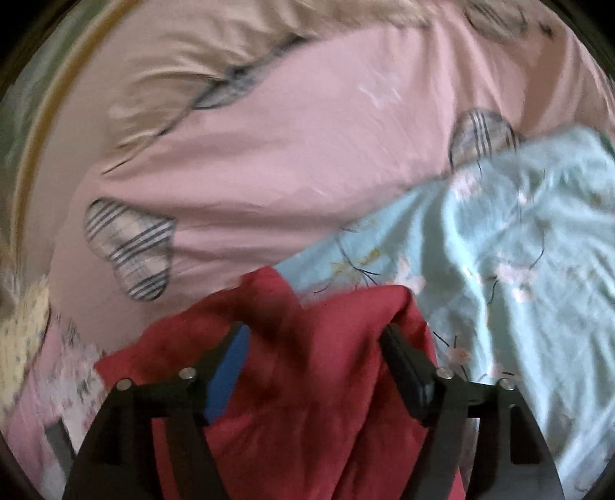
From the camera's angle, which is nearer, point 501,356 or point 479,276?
point 501,356

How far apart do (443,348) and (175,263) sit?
375 mm

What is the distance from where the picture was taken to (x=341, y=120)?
0.853ft

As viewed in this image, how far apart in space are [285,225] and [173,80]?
0.905 ft

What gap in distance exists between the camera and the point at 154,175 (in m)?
0.263

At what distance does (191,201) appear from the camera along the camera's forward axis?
28.0 centimetres

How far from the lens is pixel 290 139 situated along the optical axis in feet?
0.868

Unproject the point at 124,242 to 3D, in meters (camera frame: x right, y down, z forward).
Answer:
(-0.306, -0.035, 0.297)

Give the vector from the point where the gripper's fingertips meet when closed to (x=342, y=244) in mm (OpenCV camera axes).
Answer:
(39, -61, 179)

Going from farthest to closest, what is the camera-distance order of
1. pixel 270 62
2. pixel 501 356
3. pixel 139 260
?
pixel 139 260
pixel 270 62
pixel 501 356

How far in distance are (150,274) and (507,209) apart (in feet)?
1.741

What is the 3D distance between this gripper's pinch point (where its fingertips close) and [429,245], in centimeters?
17.7

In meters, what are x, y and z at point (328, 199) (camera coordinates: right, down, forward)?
(0.021, -0.081, 0.293)

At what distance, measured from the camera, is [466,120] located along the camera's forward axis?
0.241 m

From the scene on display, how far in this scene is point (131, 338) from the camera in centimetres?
43.5

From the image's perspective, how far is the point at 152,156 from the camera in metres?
0.256

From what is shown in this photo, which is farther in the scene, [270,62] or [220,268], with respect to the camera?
[220,268]

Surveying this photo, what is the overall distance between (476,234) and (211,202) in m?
0.326

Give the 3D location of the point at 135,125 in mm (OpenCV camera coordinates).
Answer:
(-265, -208, 237)

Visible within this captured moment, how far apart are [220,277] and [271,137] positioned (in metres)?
0.225

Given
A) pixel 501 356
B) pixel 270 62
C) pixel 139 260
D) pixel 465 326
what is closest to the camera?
pixel 501 356

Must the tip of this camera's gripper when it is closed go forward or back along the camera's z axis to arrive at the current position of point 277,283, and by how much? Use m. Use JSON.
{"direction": "forward", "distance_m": 0.141}

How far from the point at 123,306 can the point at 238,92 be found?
447 mm

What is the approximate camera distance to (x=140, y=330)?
41.7 centimetres

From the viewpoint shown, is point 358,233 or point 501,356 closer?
point 501,356

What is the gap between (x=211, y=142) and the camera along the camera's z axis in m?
0.257

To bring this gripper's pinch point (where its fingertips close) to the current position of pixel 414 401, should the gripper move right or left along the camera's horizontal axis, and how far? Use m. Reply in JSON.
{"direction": "right", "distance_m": 0.035}
